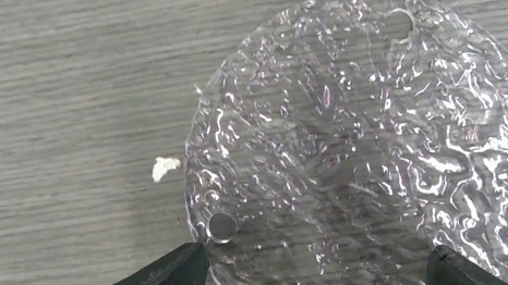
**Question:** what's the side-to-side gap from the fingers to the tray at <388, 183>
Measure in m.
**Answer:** Probably 0.024 m to the right.

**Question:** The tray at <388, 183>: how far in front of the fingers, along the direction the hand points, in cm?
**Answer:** I'd say 1.9 cm.

